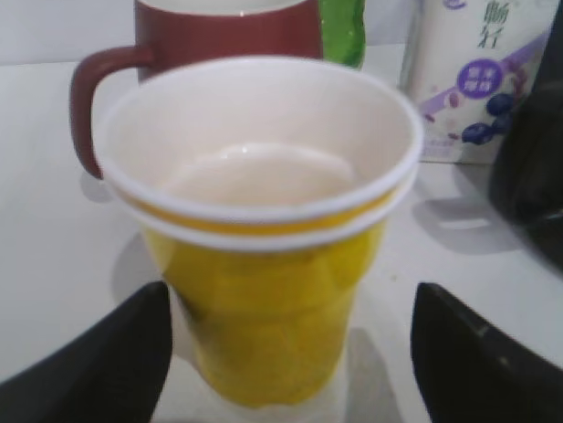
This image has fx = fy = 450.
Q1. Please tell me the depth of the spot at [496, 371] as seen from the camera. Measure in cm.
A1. 7.9 cm

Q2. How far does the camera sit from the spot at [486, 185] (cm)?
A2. 21.6 cm

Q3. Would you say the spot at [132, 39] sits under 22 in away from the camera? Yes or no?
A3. Yes

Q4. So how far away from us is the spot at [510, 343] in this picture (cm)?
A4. 8.9 cm

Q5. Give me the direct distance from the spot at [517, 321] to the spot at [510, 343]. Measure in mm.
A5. 79 mm

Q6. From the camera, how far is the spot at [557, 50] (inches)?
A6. 7.9 in

